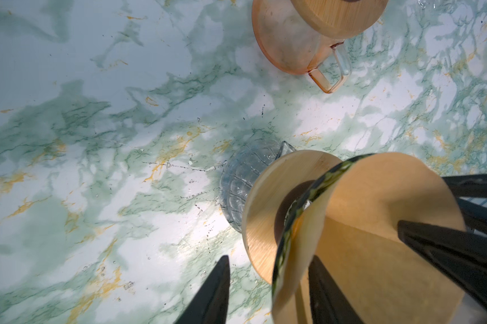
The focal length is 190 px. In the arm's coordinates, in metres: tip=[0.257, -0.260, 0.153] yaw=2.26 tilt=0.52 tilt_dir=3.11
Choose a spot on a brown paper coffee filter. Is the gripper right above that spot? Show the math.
Brown paper coffee filter: pixel (402, 297)
Spot straight below the gripper: (248, 234)
Offset right in the image: about 0.073 m
Offset up in the image: about -0.024 m
Image right, in the arm's axes = (cos(yaw), sin(yaw)) = (cos(2.26), sin(2.26)) = (-0.636, 0.772)
Image up, in the arm's axes = (-sin(yaw), cos(yaw)) = (-0.772, -0.636)
Move = offset right * image right + offset up * image up = 0.073 * (-0.636, 0.772) + (-0.024) * (-0.772, -0.636) = (-0.028, 0.072) m
New position = tip + move = (0.257, -0.260) + (-0.028, 0.072) = (0.229, -0.188) m
Length of the move = sqrt((-0.028)^2 + 0.072^2) = 0.077 m
Lined up (within 0.02 m)? 0.077 >= 0.02, so no
